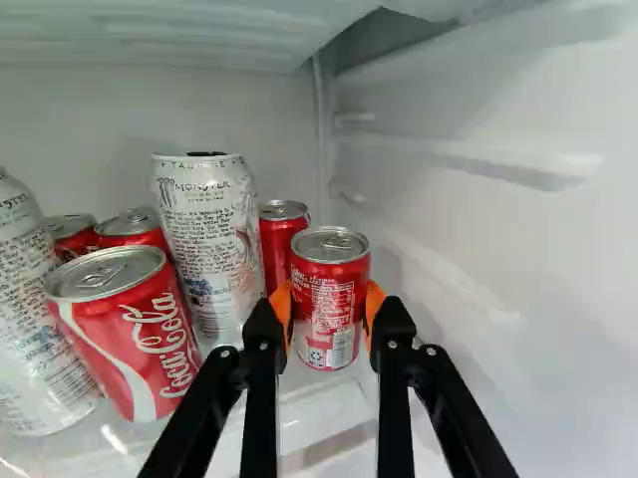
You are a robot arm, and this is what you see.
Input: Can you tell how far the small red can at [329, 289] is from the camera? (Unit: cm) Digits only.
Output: 14.8
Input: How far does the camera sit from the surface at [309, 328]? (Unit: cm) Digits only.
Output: 16.6
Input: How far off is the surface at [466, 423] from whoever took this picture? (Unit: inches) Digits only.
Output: 3.5
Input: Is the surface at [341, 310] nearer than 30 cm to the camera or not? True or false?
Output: True
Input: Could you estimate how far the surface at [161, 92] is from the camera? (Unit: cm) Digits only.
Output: 26.5
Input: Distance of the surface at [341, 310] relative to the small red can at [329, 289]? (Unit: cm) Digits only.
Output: 1.9
